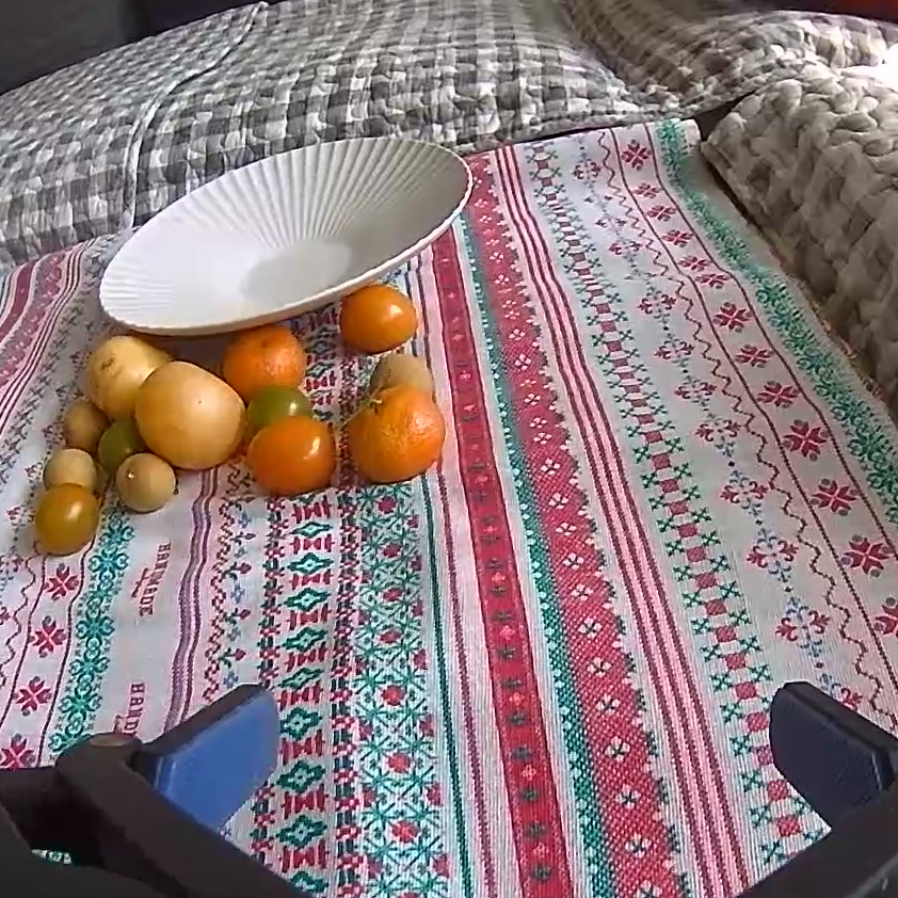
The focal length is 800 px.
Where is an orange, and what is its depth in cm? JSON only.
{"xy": [397, 434], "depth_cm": 29.1}
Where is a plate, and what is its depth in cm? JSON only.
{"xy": [302, 227], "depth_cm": 44.5}
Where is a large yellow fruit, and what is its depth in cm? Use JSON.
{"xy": [189, 415], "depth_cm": 30.4}
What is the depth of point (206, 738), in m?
0.099
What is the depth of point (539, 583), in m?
0.263
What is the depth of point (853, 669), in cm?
22.6
